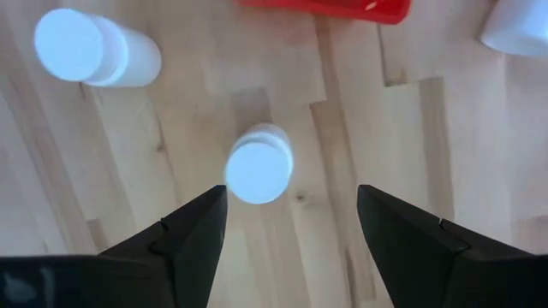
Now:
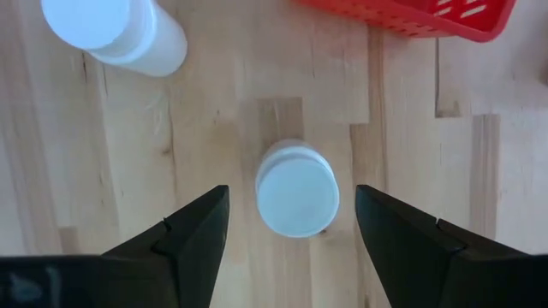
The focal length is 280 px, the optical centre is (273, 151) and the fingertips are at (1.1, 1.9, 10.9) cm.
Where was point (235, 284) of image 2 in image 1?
[236, 248]
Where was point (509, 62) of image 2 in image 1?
[445, 27]
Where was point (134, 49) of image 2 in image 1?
[115, 71]
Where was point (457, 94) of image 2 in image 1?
[402, 63]
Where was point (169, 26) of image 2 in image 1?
[141, 45]
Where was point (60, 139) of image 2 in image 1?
[73, 148]
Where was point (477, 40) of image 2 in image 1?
[392, 23]
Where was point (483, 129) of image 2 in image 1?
[429, 92]
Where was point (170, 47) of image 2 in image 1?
[144, 63]
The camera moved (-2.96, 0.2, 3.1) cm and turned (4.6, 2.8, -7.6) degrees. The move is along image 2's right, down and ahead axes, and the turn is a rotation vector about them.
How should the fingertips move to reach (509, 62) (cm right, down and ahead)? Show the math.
Same point in image 1: (445, 27)
Lens distortion: small
With the camera's turn undone = (445, 27) rotated by (-4.6, -2.8, 7.6) degrees = (435, 77)
Shift in x = 435 - 509 = -74 px
Pixels from centre = 435 - 273 = 162 px
Depth = (focal length × move right - pixels from centre × move ahead) / shift = (280 × (-2.96) - 162 × 3.1) / (-74) = (-828.8 - 502.2) / (-74) = -1331 / (-74) = 18.0 cm
Right of the camera ≈ 15.4 cm
Down from the camera ≈ -5.9 cm
Offset = (right, down, depth) - fingertips = (15.4, -5.9, 18.0) - (1.1, 1.9, 10.9) = (14.3, -7.8, 7.1) cm
Is that point where the fingertips would close? no
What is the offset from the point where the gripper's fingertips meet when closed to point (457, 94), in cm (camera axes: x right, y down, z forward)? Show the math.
Same point in image 1: (402, 63)
Lens distortion: small
With the camera's turn undone = (402, 63) rotated by (-4.6, -2.8, 7.6) degrees = (392, 105)
Shift in x = 392 - 457 = -65 px
Pixels from centre = 392 - 273 = 119 px
Depth = (focal length × move right - pixels from centre × move ahead) / shift = (280 × (-2.96) - 119 × 3.1) / (-65) = (-828.8 - 368.9) / (-65) = -1197.7 / (-65) = 18.4 cm
Right of the camera = (x - centre x) × depth / focal length = (457 - 273) × 18.4 / 280 = 12.1 cm
Down from the camera = (y - centre y) × depth / focal length = (94 - 151) × 18.4 / 280 = -3.7 cm
Offset = (right, down, depth) - fingertips = (12.1, -3.7, 18.4) - (1.1, 1.9, 10.9) = (11.0, -5.6, 7.5) cm
Is that point where the fingertips would close? no
